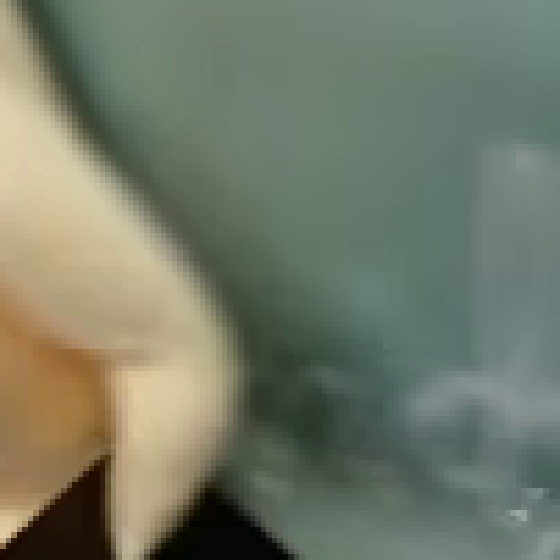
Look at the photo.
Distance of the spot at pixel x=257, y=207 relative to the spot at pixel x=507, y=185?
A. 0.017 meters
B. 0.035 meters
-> B. 0.035 meters
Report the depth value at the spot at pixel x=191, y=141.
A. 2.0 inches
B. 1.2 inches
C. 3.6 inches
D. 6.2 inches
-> D. 6.2 inches
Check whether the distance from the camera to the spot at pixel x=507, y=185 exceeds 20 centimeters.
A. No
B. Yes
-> A. No
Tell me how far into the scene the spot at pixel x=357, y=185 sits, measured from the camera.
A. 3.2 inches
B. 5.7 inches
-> B. 5.7 inches
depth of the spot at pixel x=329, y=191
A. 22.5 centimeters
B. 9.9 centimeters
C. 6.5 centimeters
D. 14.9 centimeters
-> D. 14.9 centimeters
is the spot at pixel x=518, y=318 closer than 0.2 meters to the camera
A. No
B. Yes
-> B. Yes
